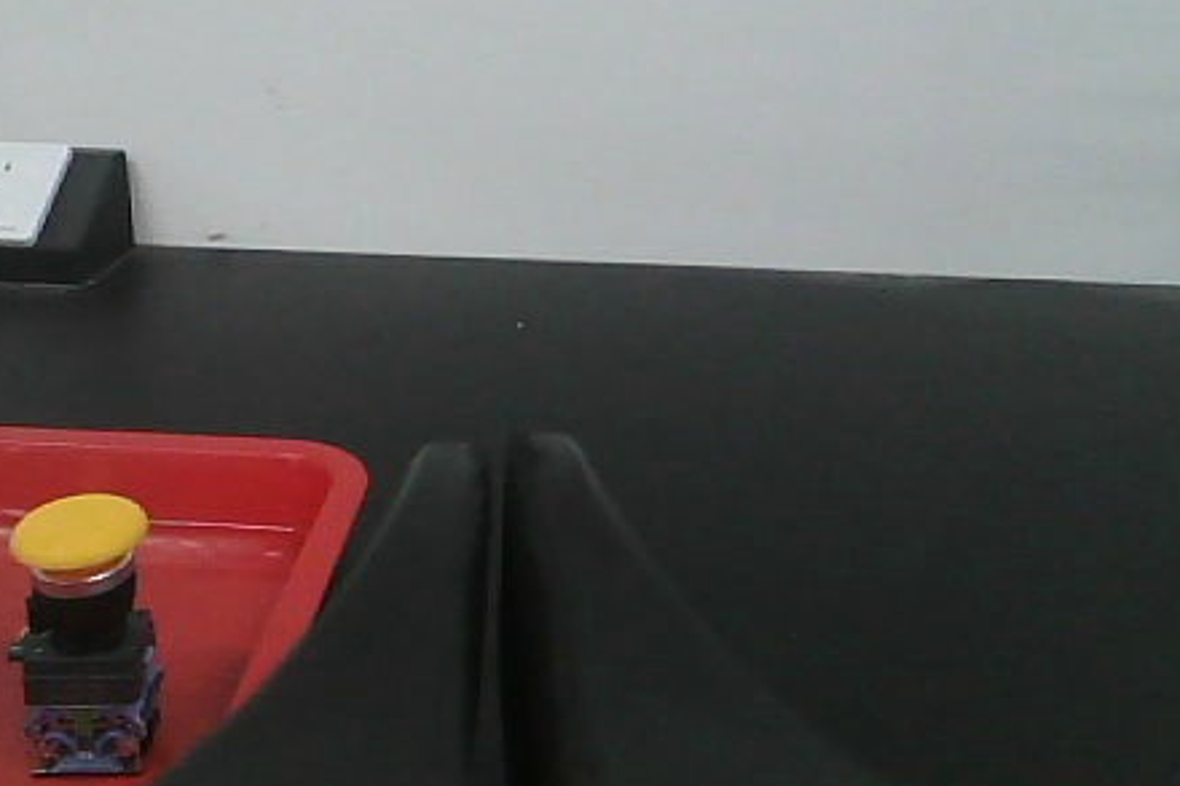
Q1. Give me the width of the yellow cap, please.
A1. roughly 1.5in

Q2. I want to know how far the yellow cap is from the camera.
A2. roughly 15.3in

